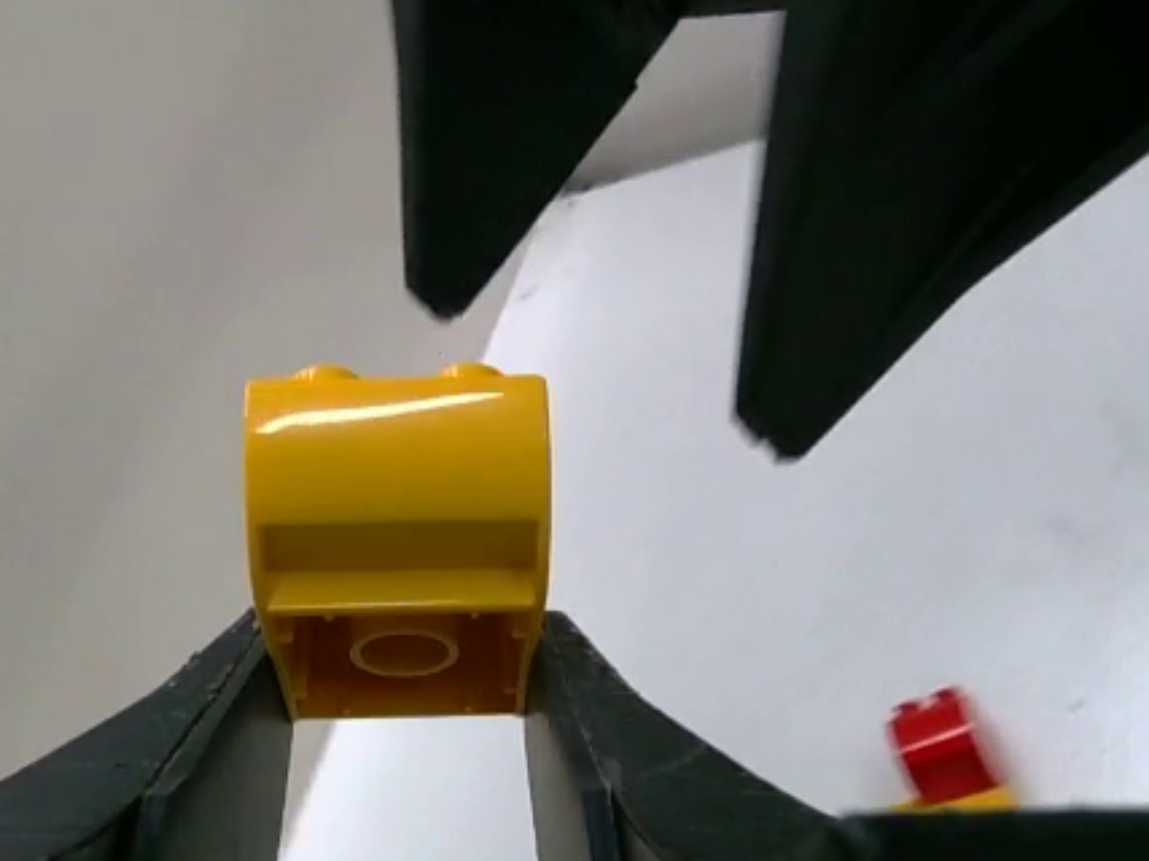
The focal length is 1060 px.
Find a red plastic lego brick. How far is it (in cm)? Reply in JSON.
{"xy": [932, 730], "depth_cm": 42.5}
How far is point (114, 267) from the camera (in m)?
0.632
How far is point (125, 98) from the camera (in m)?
0.639
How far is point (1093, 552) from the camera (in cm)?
47.5
